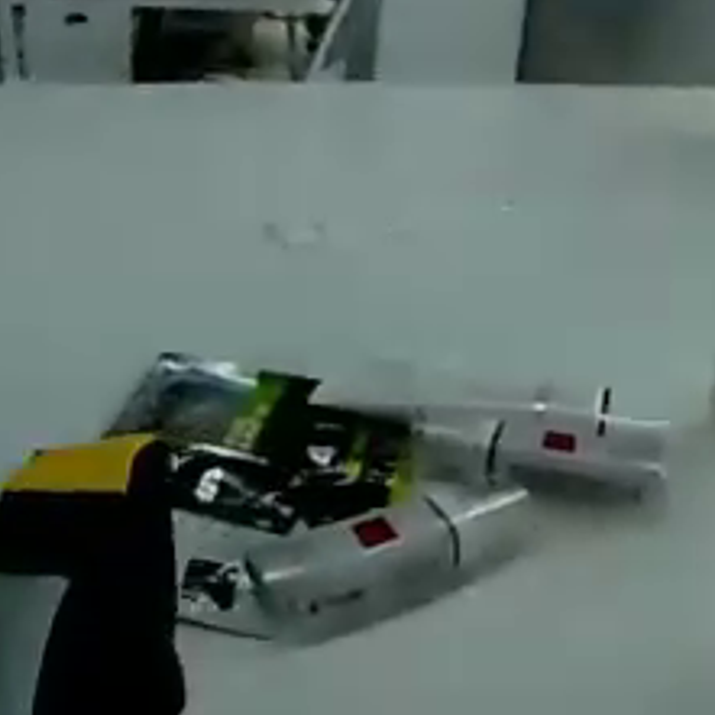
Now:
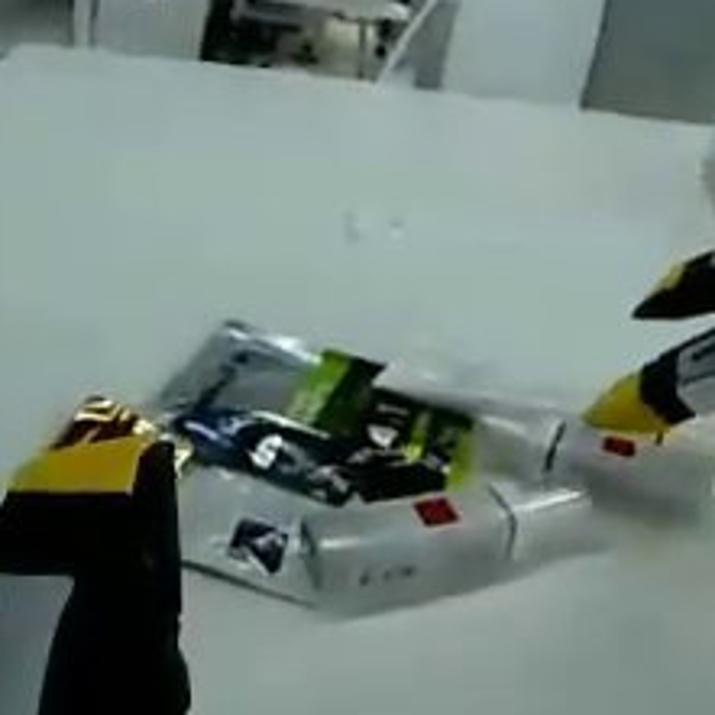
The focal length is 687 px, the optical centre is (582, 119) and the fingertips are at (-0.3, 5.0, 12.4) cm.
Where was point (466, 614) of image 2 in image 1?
[420, 629]
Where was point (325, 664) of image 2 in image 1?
[286, 696]
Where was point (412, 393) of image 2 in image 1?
[348, 406]
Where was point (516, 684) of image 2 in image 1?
[475, 698]
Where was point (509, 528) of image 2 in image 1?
[452, 540]
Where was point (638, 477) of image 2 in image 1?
[581, 470]
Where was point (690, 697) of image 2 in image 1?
[654, 693]
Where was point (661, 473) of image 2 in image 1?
[604, 464]
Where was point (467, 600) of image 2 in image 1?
[417, 616]
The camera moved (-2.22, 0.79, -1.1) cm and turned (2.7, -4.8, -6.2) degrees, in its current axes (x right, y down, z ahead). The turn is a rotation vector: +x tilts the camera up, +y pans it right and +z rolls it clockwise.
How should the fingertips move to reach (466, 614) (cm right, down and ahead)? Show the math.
Match in image 1: (420, 629)
Lens distortion: too large to triangulate
Depth by eye ≈ 21.3 cm
Right of the camera ≈ -4.5 cm
Down from the camera ≈ 19.2 cm
Offset = (right, down, depth) - fingertips = (-4.5, 19.2, 21.3) - (-0.3, 5.0, 12.4) = (-4.2, 14.2, 8.9) cm
If I closed now, would that point be between the fingertips? no
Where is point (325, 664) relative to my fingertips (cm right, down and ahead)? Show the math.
Match in image 1: (286, 696)
Lens distortion: too large to triangulate
Depth by eye ≈ 17.0 cm
Right of the camera ≈ -9.0 cm
Down from the camera ≈ 19.1 cm
Offset = (right, down, depth) - fingertips = (-9.0, 19.1, 17.0) - (-0.3, 5.0, 12.4) = (-8.7, 14.1, 4.6) cm
If I closed now, would that point be between the fingertips? no
